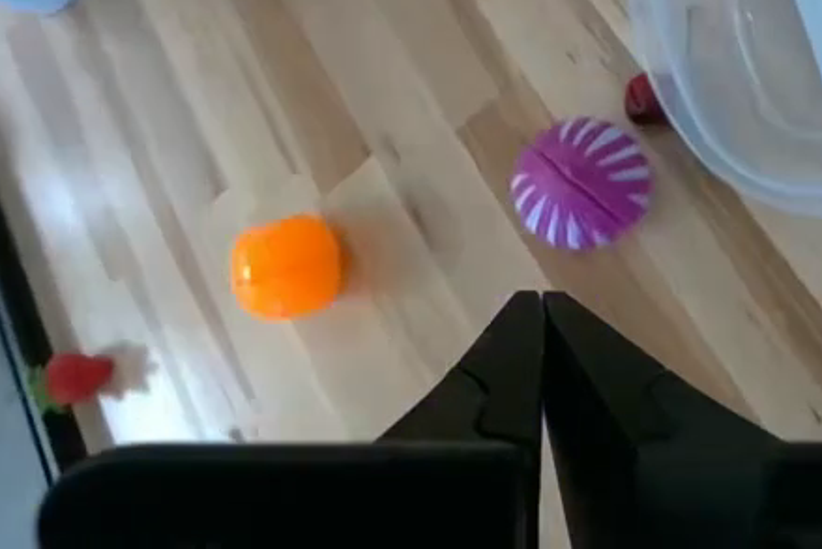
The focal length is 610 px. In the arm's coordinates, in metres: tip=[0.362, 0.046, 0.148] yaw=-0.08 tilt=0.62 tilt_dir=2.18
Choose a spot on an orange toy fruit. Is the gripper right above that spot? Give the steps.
Orange toy fruit: pixel (289, 250)
Going straight down, the gripper lands at: (679, 303)
Gap right in the image ≈ -0.171 m
Gap up in the image ≈ 0.025 m
Image right, in the arm's axes = (cos(yaw), sin(yaw)) = (cos(-0.08), sin(-0.08)) = (0.997, -0.080)
Image up, in the arm's axes = (-sin(yaw), cos(yaw)) = (0.080, 0.997)
Move = gap right × image right + gap up × image up = -0.171 × (0.997, -0.080) + 0.025 × (0.080, 0.997) = (-0.168, 0.039) m
Target = tip + move = (0.362, 0.046) + (-0.168, 0.039) = (0.194, 0.085) m
Distance to move = √((-0.168)² + 0.039²) = 0.172 m
Lined up (within 0.02 m)? 0.172 ≥ 0.02, so no
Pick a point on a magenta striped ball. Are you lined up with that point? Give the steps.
Magenta striped ball: pixel (585, 175)
Going straight down, the gripper lands at: (679, 303)
Gap right in the image ≈ -0.029 m
Gap up in the image ≈ 0.051 m
Image right, in the arm's axes = (cos(yaw), sin(yaw)) = (cos(-0.08), sin(-0.08)) = (0.997, -0.080)
Image up, in the arm's axes = (-sin(yaw), cos(yaw)) = (0.080, 0.997)
Move = gap right × image right + gap up × image up = -0.029 × (0.997, -0.080) + 0.051 × (0.080, 0.997) = (-0.025, 0.053) m
Target = tip + move = (0.362, 0.046) + (-0.025, 0.053) = (0.337, 0.099) m
Distance to move = √((-0.025)² + 0.053²) = 0.059 m
Lined up (within 0.02 m)? 0.059 ≥ 0.02, so no
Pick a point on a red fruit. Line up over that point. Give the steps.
Red fruit: pixel (75, 371)
Going straight down, the gripper lands at: (679, 303)
Gap right in the image ≈ -0.353 m
Gap up in the image ≈ -0.043 m
Image right, in the arm's axes = (cos(yaw), sin(yaw)) = (cos(-0.08), sin(-0.08)) = (0.997, -0.080)
Image up, in the arm's axes = (-sin(yaw), cos(yaw)) = (0.080, 0.997)
Move = gap right × image right + gap up × image up = -0.353 × (0.997, -0.080) + (-0.043) × (0.080, 0.997) = (-0.355, -0.015) m
Target = tip + move = (0.362, 0.046) + (-0.355, -0.015) = (0.007, 0.031) m
Distance to move = √((-0.355)² + (-0.015)²) = 0.355 m
Lined up already (within 0.02 m)? 0.355 ≥ 0.02, so no
